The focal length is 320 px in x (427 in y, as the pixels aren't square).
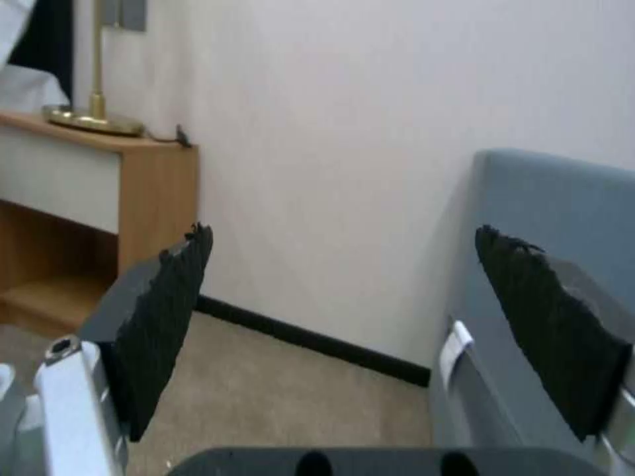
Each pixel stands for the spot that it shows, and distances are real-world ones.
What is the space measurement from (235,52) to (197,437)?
0.79 meters

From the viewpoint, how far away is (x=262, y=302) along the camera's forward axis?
3.557 ft

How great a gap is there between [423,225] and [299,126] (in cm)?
42.4

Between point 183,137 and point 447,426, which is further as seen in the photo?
point 183,137

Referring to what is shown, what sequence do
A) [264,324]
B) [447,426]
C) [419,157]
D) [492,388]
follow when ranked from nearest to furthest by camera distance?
1. [492,388]
2. [447,426]
3. [419,157]
4. [264,324]

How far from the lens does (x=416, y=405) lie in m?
0.94

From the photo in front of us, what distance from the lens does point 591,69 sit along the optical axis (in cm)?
78.4

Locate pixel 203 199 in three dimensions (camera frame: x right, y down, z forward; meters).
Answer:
(-0.379, -0.099, 1.074)

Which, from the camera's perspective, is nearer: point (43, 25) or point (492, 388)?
point (492, 388)

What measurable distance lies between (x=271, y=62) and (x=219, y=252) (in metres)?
0.49

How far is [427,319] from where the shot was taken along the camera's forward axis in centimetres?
98.3

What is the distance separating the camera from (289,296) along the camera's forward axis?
3.484 feet

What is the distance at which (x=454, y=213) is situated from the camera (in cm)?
91.7

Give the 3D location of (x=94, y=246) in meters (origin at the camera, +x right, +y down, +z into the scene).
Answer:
(-0.795, 0.021, 1.147)

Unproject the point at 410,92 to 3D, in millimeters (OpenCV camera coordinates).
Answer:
(255, -302, 885)

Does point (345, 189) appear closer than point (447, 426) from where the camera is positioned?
No

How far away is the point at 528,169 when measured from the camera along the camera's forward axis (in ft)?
2.41

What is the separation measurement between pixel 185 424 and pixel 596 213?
0.97 metres

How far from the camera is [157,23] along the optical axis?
39.76 inches

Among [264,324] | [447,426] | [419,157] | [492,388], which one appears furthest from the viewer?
[264,324]

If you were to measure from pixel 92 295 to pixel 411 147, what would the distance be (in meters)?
0.99

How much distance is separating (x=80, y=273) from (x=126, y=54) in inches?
22.00

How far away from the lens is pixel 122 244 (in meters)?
0.78
